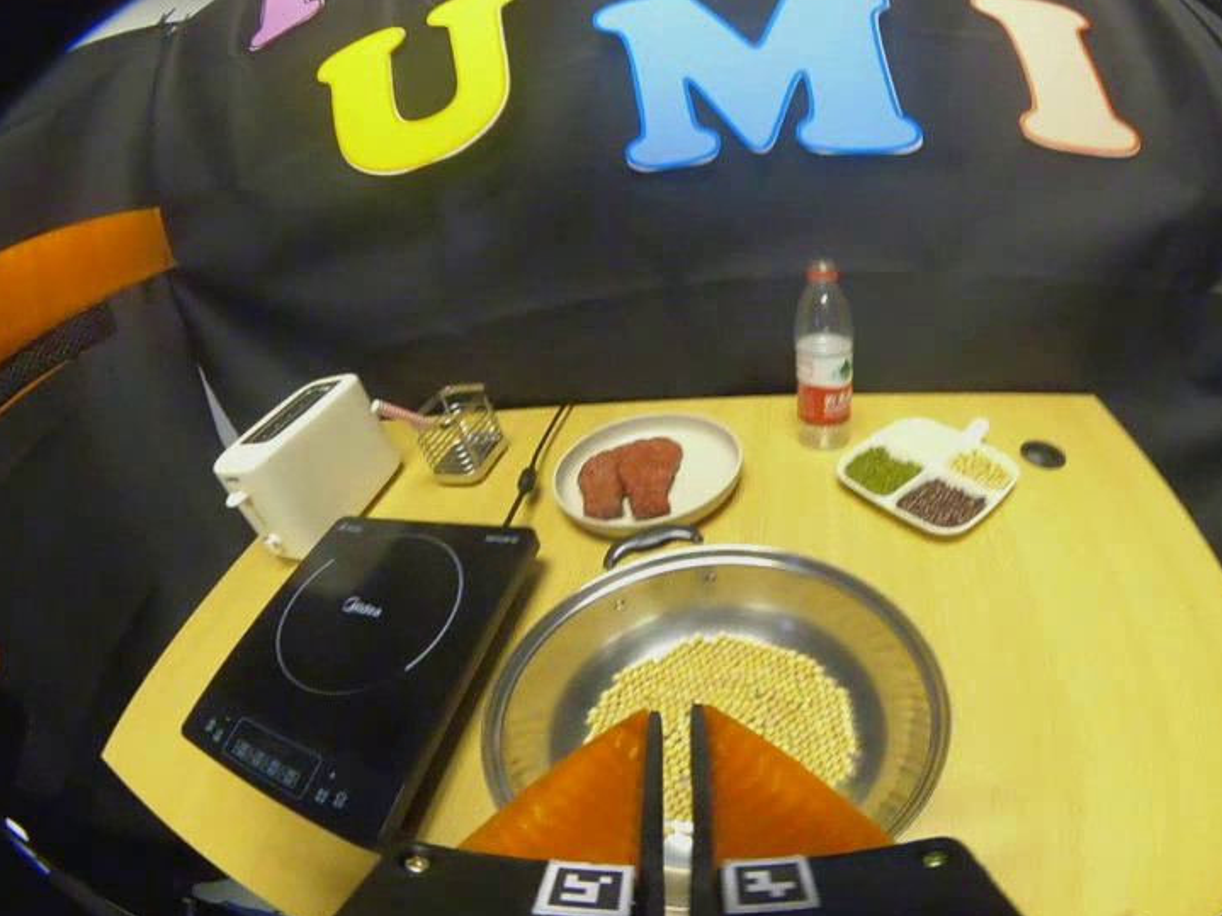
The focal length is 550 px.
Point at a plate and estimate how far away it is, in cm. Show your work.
Pixel: (711, 461)
Opposite edges: (552, 491), (742, 453)
Apparent size = √((742 - 552)² + (491 - 453)²) = 194 px
Physical size ≈ 21.6 cm
Distance from the camera = focal length · physical size / apparent size = 550 · 21.6 / 194 = 61.2 cm
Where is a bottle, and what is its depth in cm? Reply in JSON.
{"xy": [825, 316], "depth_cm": 51.0}
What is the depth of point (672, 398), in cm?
75.1
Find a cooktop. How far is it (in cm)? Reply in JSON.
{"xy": [327, 707], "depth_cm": 32.0}
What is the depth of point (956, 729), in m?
0.30
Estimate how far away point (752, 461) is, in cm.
61.2
